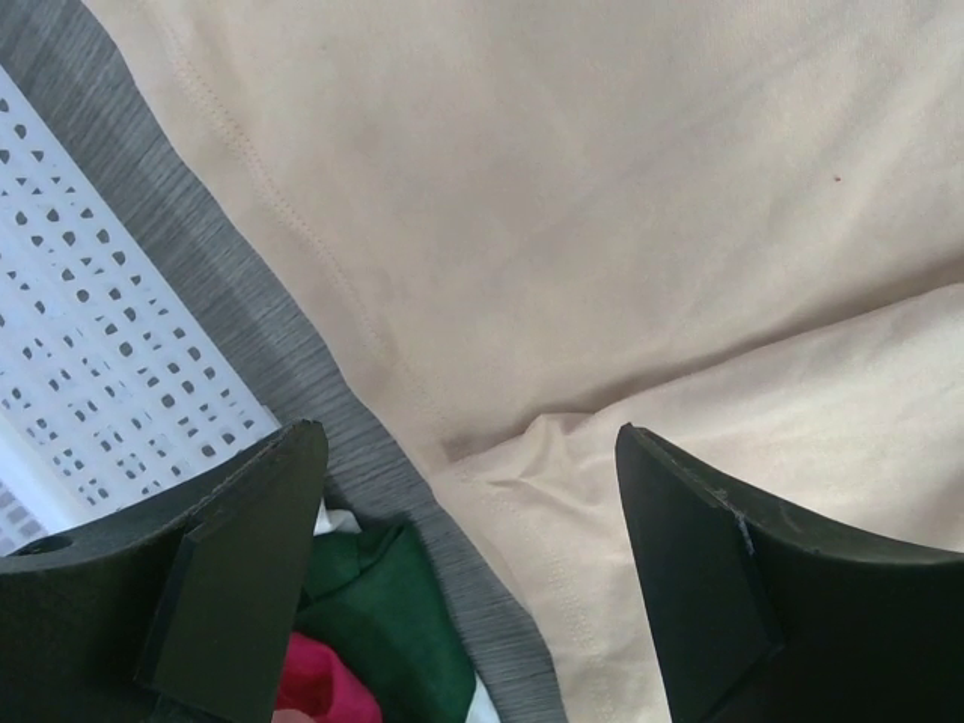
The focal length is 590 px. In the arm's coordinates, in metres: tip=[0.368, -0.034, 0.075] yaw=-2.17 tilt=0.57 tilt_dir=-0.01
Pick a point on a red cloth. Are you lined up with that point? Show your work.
Red cloth: pixel (320, 689)
Spot straight below the gripper: (531, 350)
Error right in the image ≈ -0.068 m
Error up in the image ≈ -0.135 m
Image right, in the arm's axes = (cos(yaw), sin(yaw)) = (cos(-2.17), sin(-2.17)) = (-0.564, -0.826)
Image up, in the arm's axes = (-sin(yaw), cos(yaw)) = (0.826, -0.564)
Move = error right * image right + error up * image up = -0.068 * (-0.564, -0.826) + (-0.135) * (0.826, -0.564) = (-0.073, 0.132) m
Target = tip + move = (0.368, -0.034) + (-0.073, 0.132) = (0.295, 0.098) m
Distance to move = sqrt((-0.073)^2 + 0.132^2) = 0.151 m
Lined up (within 0.02 m)? 0.151 >= 0.02, so no
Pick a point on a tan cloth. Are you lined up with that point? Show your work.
Tan cloth: pixel (539, 214)
Spot straight below the gripper: (531, 350)
Error right in the image ≈ 0.001 m
Error up in the image ≈ 0.046 m
Image right, in the arm's axes = (cos(yaw), sin(yaw)) = (cos(-2.17), sin(-2.17)) = (-0.564, -0.826)
Image up, in the arm's axes = (-sin(yaw), cos(yaw)) = (0.826, -0.564)
Move = error right * image right + error up * image up = 0.001 * (-0.564, -0.826) + 0.046 * (0.826, -0.564) = (0.037, -0.027) m
Target = tip + move = (0.368, -0.034) + (0.037, -0.027) = (0.405, -0.061) m
Distance to move = sqrt(0.037^2 + (-0.027)^2) = 0.046 m
Lined up (within 0.02 m)? 0.046 >= 0.02, so no
